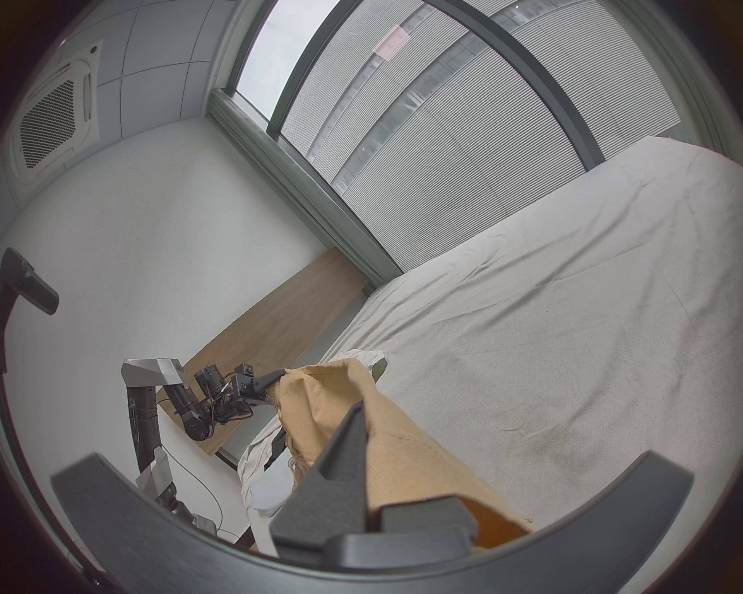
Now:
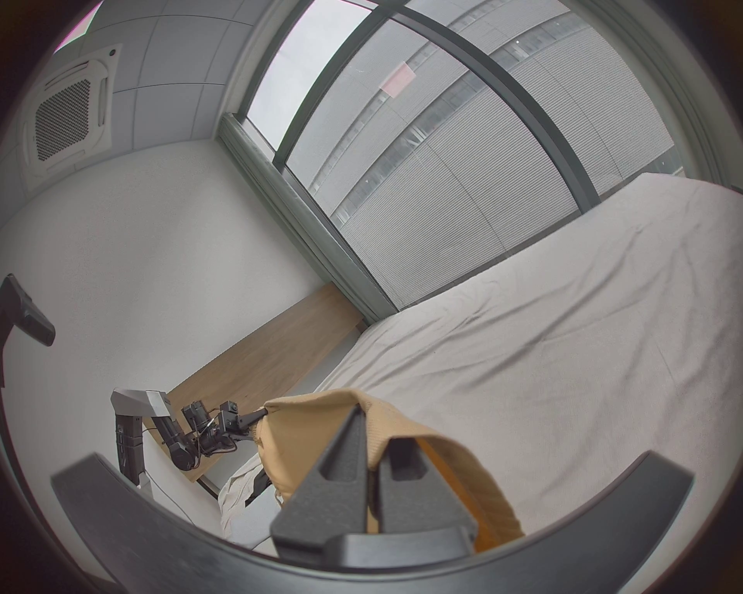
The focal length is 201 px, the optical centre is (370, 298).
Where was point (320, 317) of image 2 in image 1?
[326, 282]
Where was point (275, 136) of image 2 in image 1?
[267, 105]
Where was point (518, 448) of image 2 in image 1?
[540, 377]
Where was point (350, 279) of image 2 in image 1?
[353, 243]
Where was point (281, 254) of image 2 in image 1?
[283, 223]
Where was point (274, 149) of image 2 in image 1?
[267, 118]
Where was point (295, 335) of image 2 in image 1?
[302, 301]
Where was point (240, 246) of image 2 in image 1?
[240, 218]
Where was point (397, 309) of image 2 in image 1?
[402, 270]
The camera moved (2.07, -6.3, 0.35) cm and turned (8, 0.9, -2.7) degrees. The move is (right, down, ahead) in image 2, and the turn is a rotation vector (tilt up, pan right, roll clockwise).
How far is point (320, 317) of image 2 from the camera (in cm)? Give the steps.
In image 1: (326, 282)
Lens distortion: small
Without the rotation = (326, 282) rotated by (-8, -0.9, 2.7) degrees = (323, 308)
Disparity in y = 308 - 317 = -9 px, too small to triangulate
Depth ~ 137.0 cm
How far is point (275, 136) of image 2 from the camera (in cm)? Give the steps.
In image 1: (267, 105)
Lens distortion: too large to triangulate
Depth ~ 140.3 cm
